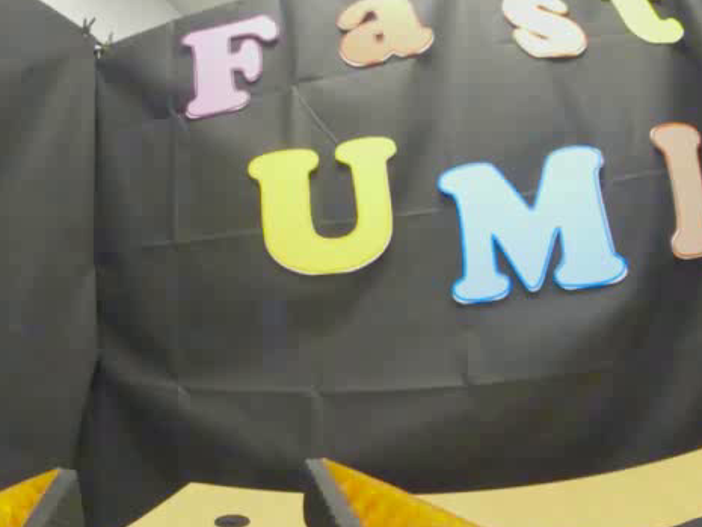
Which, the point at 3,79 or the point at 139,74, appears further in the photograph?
the point at 139,74

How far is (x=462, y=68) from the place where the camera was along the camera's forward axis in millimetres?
1263

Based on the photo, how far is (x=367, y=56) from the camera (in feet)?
4.399

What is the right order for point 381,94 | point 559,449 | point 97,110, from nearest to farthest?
point 559,449
point 381,94
point 97,110

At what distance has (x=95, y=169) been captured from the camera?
1.622 m

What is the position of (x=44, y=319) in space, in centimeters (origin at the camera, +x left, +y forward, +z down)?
(94.6, 128.6, 21.4)

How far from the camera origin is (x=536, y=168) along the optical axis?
118.0 centimetres

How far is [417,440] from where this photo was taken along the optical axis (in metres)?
1.143

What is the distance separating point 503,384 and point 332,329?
47.1 cm

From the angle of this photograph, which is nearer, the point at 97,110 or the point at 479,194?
the point at 479,194

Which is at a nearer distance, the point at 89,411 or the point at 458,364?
the point at 458,364

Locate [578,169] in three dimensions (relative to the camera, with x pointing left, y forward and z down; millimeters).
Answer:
(-614, 1149, -255)

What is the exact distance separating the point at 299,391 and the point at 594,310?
0.798 m

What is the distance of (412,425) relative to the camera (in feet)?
3.790

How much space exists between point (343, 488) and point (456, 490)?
1117mm

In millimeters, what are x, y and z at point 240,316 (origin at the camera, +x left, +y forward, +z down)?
(306, 1332, 171)

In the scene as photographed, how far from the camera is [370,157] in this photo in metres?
1.289

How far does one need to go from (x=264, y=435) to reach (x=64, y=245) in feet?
3.212

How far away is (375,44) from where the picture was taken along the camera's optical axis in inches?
52.72

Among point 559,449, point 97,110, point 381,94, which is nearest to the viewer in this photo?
point 559,449

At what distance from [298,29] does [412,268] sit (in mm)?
936

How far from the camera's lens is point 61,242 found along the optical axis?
1403 mm

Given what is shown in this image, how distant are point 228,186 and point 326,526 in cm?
135.5
